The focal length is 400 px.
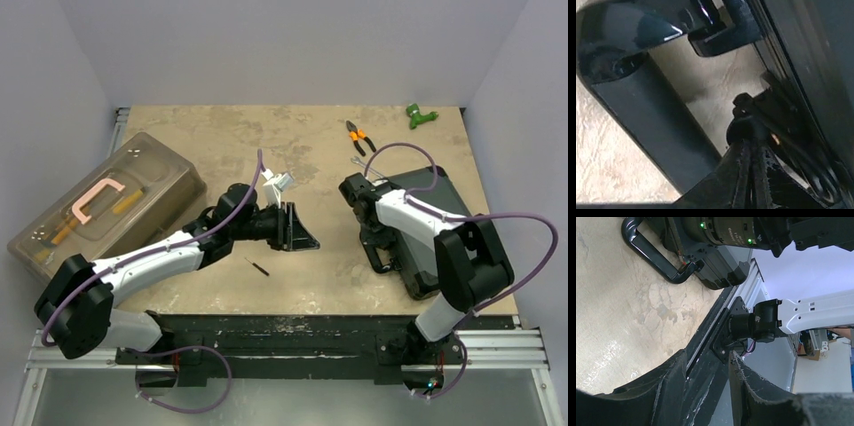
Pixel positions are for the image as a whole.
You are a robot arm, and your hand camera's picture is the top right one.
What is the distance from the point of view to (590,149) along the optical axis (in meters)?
0.171

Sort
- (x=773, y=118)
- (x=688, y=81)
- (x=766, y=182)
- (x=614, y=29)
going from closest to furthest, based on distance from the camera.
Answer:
(x=766, y=182) → (x=614, y=29) → (x=773, y=118) → (x=688, y=81)

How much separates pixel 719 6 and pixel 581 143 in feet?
0.298

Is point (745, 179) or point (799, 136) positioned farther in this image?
point (799, 136)

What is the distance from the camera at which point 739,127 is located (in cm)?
14.9

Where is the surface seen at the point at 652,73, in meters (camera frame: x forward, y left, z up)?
(0.137, 0.021, 0.011)

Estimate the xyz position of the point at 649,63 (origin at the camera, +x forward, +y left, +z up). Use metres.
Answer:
(0.136, 0.022, 0.014)

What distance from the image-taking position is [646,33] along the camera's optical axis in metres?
0.117

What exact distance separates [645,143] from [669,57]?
1.34 inches

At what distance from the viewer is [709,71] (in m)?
0.164

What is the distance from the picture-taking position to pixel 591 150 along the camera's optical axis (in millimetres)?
171

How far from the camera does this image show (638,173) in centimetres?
18.4

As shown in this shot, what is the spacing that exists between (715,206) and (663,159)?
0.078 meters

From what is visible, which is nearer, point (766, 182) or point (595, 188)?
point (766, 182)

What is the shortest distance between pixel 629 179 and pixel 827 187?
9.3cm

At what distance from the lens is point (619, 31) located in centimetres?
12.0

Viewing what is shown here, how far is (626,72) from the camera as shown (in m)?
0.133

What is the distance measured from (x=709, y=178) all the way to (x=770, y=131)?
4.4cm

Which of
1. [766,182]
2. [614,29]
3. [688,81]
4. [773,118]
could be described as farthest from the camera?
[688,81]

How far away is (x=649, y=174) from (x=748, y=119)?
63mm

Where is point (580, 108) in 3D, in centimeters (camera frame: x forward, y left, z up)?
(16.0, 5.2, -0.1)

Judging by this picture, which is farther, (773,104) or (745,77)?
(745,77)

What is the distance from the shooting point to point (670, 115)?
0.147 m
